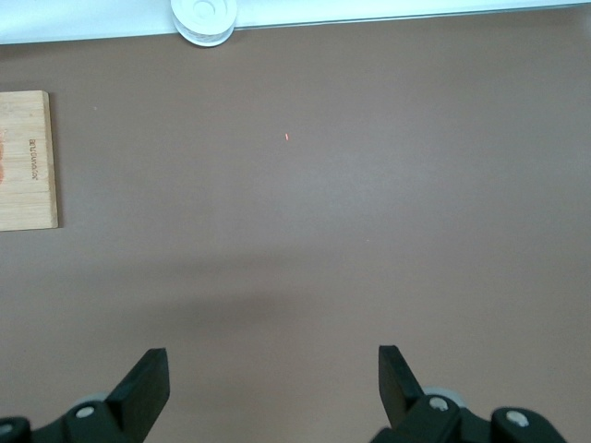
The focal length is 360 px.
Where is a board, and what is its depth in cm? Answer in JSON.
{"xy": [28, 179], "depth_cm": 61.3}
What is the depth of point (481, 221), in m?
0.632
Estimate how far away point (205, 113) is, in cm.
62.8
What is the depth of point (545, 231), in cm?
63.2
